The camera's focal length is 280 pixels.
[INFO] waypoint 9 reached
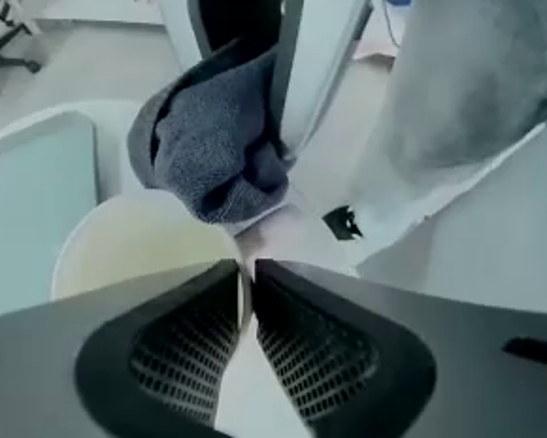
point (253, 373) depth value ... 6.8 inches.
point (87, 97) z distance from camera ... 38.2 inches.
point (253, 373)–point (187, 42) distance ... 7.2 inches.
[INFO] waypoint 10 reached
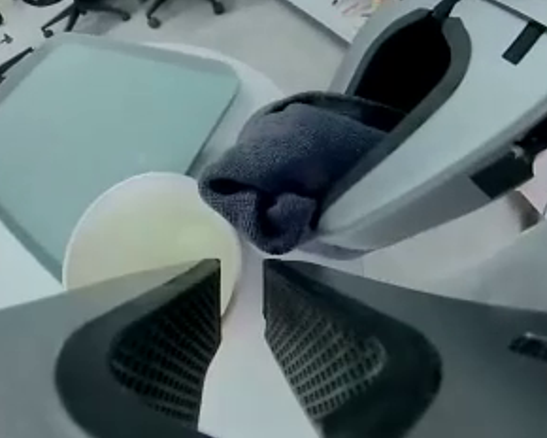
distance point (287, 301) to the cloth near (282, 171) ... 1.8 inches.
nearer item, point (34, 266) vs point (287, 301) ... Point (287, 301).
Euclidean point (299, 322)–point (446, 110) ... 3.1 inches.
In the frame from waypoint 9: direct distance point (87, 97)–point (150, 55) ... 12.9 inches.
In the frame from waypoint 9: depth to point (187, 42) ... 4.1 inches.
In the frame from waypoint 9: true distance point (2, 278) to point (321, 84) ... 10.9 inches.
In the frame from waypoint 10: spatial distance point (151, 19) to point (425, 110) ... 65.5 inches.
